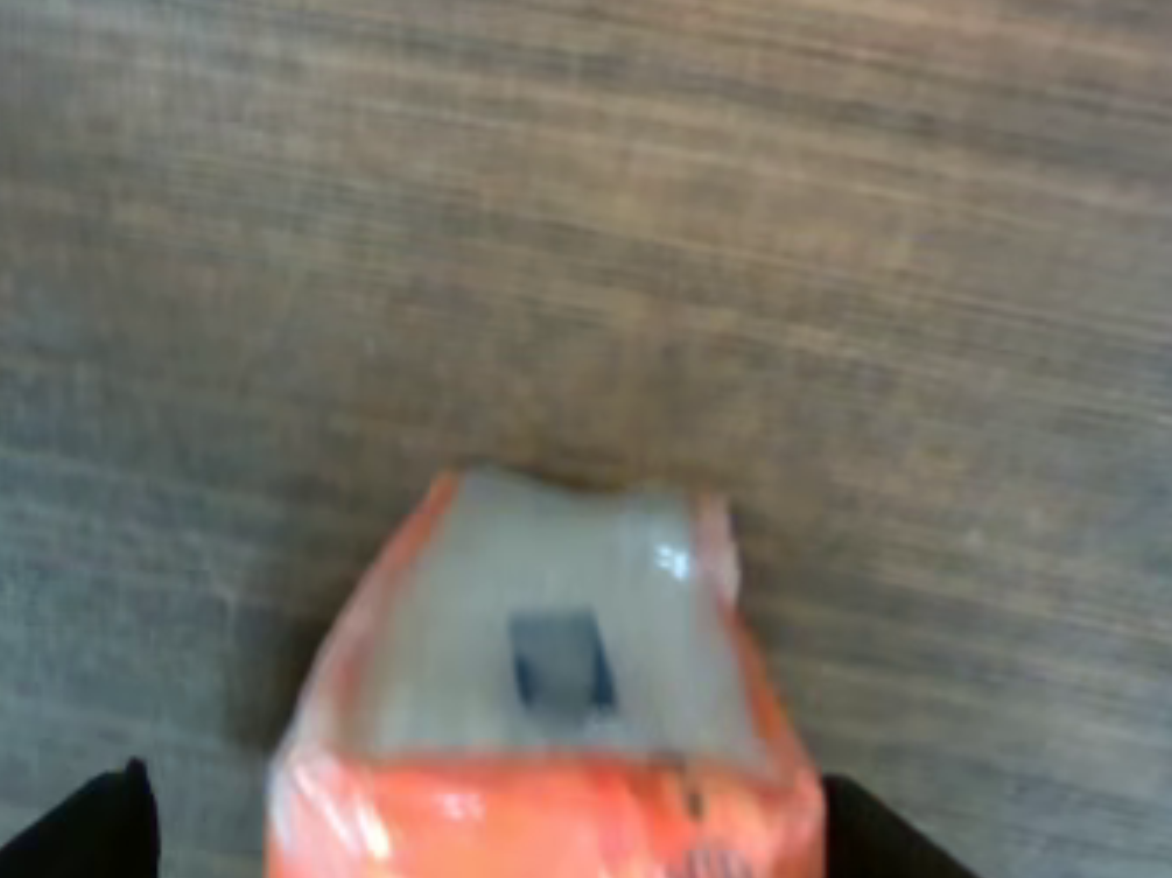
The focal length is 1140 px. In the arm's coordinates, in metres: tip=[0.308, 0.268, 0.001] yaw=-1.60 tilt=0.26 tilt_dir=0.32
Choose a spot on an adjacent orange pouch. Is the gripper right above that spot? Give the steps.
Adjacent orange pouch: at (544, 788)
Going straight down, the gripper lands at: (485, 762)
Error right in the picture ≈ 0.007 m
Error up in the picture ≈ 0.024 m, after correcting for the viewing angle (in raw pixels, the point is below the landing spot)
Picture right, in the arm's axes = (cos(yaw), sin(yaw)) = (cos(-1.60), sin(-1.60)) = (-0.029, -1.000)
Picture up, in the arm's axes = (-sin(yaw), cos(yaw)) = (1.000, -0.029)
Move = error right × picture right + error up × picture up = 0.007 × (-0.029, -1.000) + 0.024 × (1.000, -0.029) = (0.024, -0.008) m
Goal = tip + move = (0.308, 0.268) + (0.024, -0.008) = (0.332, 0.260) m
Length of the move = √(0.024² + (-0.008)²) = 0.025 m
Lined up (within 0.02 m)? 0.025 ≥ 0.02, so no
